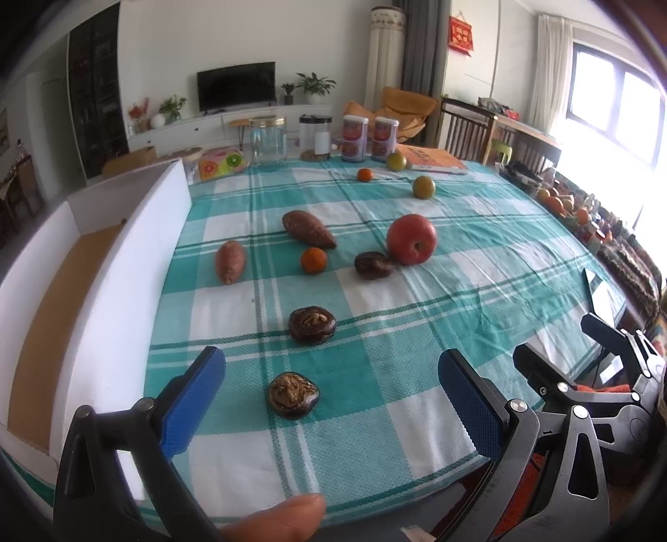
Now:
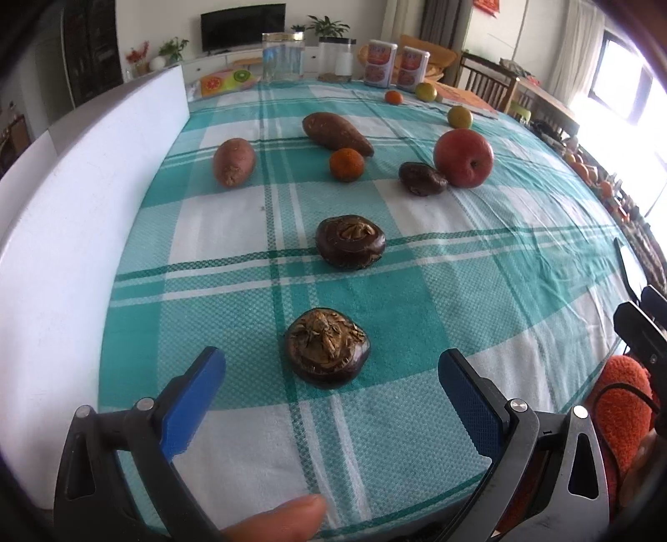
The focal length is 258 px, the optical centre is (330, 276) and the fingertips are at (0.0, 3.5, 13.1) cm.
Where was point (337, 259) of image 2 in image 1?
[302, 339]
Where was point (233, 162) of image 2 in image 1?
[229, 266]
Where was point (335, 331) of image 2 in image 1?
[295, 386]
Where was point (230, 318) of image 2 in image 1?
[234, 378]
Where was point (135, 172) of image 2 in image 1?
[156, 265]
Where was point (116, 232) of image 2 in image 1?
[147, 312]
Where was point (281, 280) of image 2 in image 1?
[265, 353]
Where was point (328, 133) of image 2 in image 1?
[301, 231]
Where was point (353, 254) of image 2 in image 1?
[311, 335]
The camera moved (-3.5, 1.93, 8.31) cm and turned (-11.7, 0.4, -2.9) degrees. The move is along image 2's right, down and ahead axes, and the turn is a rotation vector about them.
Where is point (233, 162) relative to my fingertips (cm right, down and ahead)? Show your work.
Same point in image 1: (229, 266)
Lens distortion: too large to triangulate
Depth ≈ 18.6 cm
Right of the camera ≈ -7.9 cm
Down from the camera ≈ -9.3 cm
From the fingertips = (right, down, depth) − fingertips = (-7.9, -9.3, 18.6) − (0.0, 3.5, 13.1) = (-7.9, -12.8, 5.5) cm
Would the fingertips close on that exact spot? no
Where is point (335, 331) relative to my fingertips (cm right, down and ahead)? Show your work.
Same point in image 1: (295, 386)
Lens distortion: too large to triangulate
Depth ≈ 12.1 cm
Right of the camera = (x − centre x) × depth / focal length = (335 − 330) × 12.1 / 258 = 0.2 cm
Down from the camera = (y − centre y) × depth / focal length = (331 − 276) × 12.1 / 258 = 2.6 cm
From the fingertips = (right, down, depth) − fingertips = (0.2, 2.6, 12.1) − (0.0, 3.5, 13.1) = (0.2, -0.9, -1.0) cm
Would the fingertips close on that exact spot? maybe
